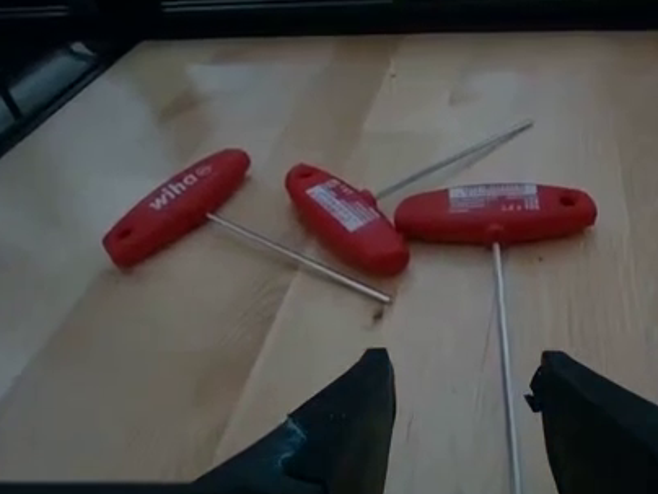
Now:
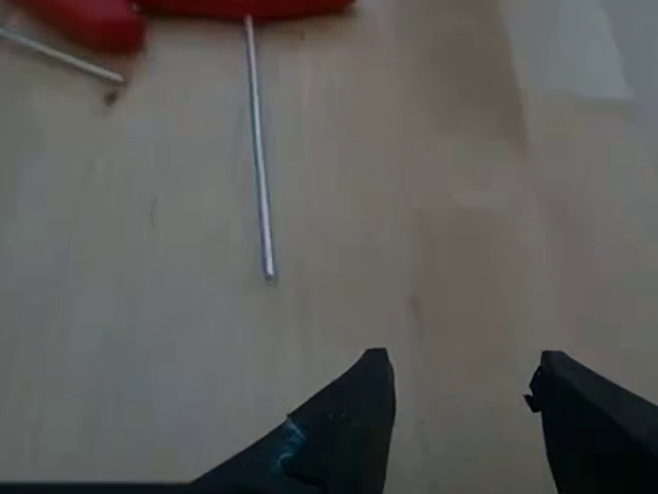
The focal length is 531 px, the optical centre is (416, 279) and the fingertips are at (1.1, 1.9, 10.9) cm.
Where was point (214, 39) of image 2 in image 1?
[464, 263]
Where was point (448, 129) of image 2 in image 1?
out of view
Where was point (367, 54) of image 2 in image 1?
[604, 271]
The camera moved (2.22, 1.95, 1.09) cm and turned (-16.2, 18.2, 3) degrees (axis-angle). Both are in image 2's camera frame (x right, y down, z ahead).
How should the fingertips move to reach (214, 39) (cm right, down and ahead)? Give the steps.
Same point in image 1: (464, 263)
Lens distortion: small
Without the rotation = (464, 263) rotated by (16.2, -18.2, -3) degrees = (285, 106)
Shift in x = 285 - 214 = 71 px
Pixels from centre = 285 - 416 = -131 px
Depth = (focal length * move right - pixels from centre * move ahead) / shift = (531 * 2.22 - (-131) * 1.09) / 71 = (1178.82 - (-142.79)) / 71 = 1321.61 / 71 = 18.6 cm
Right of the camera ~ -7.2 cm
Down from the camera ~ -8.5 cm
From the fingertips = (right, down, depth) - fingertips = (-7.2, -8.5, 18.6) - (1.1, 1.9, 10.9) = (-8.3, -10.4, 7.7) cm
Between the fingers? no
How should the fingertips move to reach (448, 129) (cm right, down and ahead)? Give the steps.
Same point in image 1: out of view, so can't triangulate
Estimated depth ~ 17.6 cm
Right of the camera = (x - centre x) * depth / focal length = (448 - 416) * 17.6 / 531 = 1.1 cm
Down from the camera = (y - centre y) * depth / focal length = (129 - 279) * 17.6 / 531 = -5.0 cm
From the fingertips = (right, down, depth) - fingertips = (1.1, -5.0, 17.6) - (1.1, 1.9, 10.9) = (0.0, -6.9, 6.7) cm
Between the fingers? no
